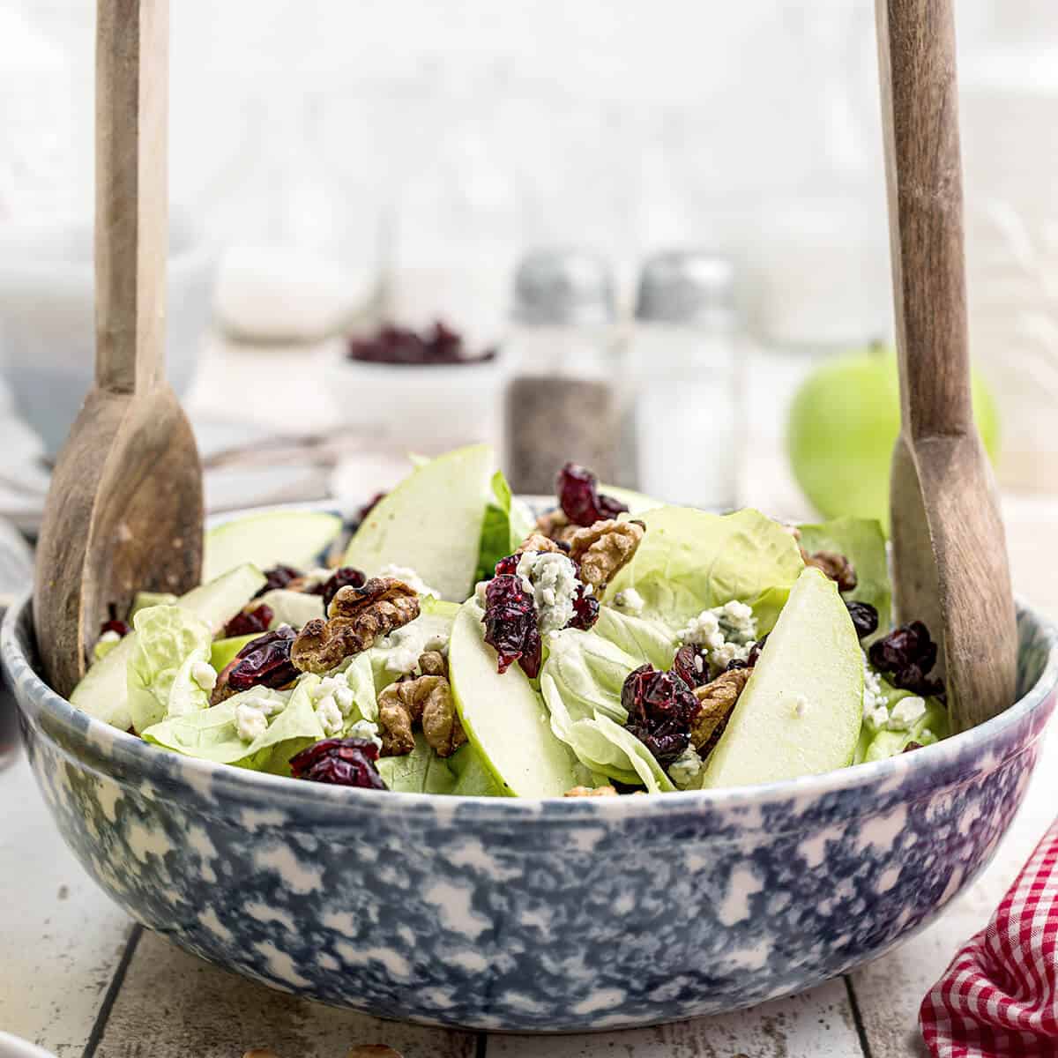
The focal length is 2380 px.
[request] Depth comparison between the green apple slice at <797, 694> and the whole green apple: which is farther? Tell me briefly.
[reply] The whole green apple is more distant.
[request] I'm about to grab the whole green apple. How wide is it? Tell me briefly.
[reply] That'd be about 8 cm.
[request] Estimate which is larger: the small white bowl at <420, 402> or the glass salt shaker at <684, 382>. Tell me briefly.
[reply] bigger is the glass salt shaker
[request] Would you mind estimating how wide the glass salt shaker at <684, 382> is? Tell me briefly.
[reply] 4 cm, roughly.
